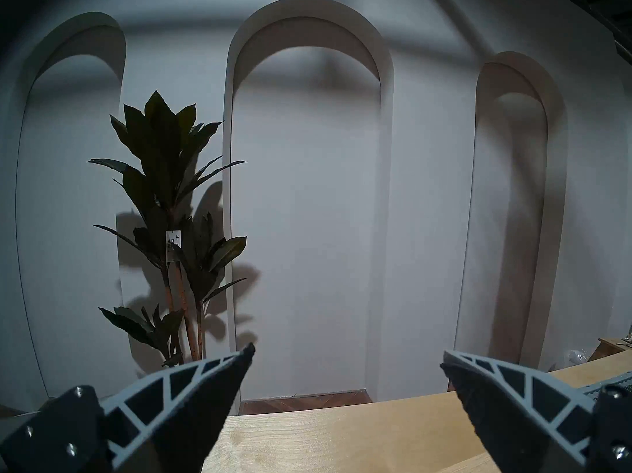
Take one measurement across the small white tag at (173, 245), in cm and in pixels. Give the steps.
Physical span ≈ 12.3 cm
Opposite edges: (173, 230), (173, 261)
Span in pixels = 261 − 230 = 31 px
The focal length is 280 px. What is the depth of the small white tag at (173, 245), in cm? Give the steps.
Depth = focal length × physical span / span in pixels = 280 × 12.3 / 31 = 111.1 cm
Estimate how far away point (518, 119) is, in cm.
177.1
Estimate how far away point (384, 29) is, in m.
1.26
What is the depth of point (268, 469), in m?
0.37
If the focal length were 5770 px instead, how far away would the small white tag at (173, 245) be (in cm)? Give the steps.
Depth = focal length × physical span / span in pixels = 5770 × 12.3 / 31 = 2289.4 cm
